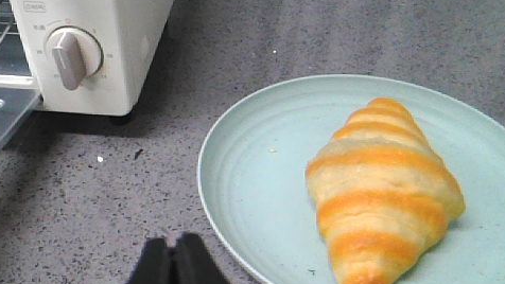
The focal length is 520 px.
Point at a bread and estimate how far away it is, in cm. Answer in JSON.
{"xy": [386, 195], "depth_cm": 27.3}
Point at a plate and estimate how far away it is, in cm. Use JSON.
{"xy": [259, 147], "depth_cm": 36.2}
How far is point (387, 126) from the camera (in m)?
0.311
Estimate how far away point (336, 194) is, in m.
0.285
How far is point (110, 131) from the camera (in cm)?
39.0
